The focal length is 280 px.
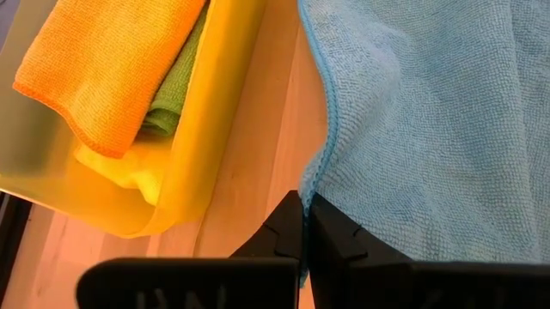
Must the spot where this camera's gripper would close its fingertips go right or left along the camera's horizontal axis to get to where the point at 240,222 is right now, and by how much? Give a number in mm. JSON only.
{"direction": "left", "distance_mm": 38}

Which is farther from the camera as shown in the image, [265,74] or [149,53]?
[265,74]

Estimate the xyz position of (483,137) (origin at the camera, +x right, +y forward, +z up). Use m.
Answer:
(0.114, 0.152, 0.011)

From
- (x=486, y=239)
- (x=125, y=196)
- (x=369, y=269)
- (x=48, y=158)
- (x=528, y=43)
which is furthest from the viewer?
(x=48, y=158)

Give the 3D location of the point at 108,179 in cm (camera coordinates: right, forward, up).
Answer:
(-14.2, 23.3, -1.9)

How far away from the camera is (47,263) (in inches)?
9.95

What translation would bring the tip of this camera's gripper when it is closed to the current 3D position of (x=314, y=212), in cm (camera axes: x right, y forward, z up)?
(0.1, -2.6, 0.2)

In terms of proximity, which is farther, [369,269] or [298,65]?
[298,65]

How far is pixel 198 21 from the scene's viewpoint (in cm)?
18.6

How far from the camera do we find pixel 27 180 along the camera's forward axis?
232 mm

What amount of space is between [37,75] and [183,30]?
0.358 ft

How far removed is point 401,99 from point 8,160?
1.067 feet

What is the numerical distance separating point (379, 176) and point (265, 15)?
16.7 cm

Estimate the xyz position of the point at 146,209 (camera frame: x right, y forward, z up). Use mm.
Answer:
(-91, 193, -37)

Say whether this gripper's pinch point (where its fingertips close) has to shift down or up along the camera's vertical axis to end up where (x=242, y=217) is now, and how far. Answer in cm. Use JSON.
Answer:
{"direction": "down", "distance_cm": 2.6}

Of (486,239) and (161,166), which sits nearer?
(486,239)

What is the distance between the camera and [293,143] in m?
0.204

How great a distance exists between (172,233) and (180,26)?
0.499 feet

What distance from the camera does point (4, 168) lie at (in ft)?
0.791

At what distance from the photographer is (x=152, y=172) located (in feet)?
0.636

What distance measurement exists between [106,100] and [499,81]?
0.237 meters

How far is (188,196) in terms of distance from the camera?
188mm

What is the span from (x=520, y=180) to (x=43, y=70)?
30.1 cm

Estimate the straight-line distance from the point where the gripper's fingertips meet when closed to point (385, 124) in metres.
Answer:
0.083

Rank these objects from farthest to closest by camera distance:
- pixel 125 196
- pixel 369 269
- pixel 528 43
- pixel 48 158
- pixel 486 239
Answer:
1. pixel 48 158
2. pixel 125 196
3. pixel 528 43
4. pixel 486 239
5. pixel 369 269

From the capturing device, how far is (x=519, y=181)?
5.59 inches

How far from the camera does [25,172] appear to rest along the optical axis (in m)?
0.253
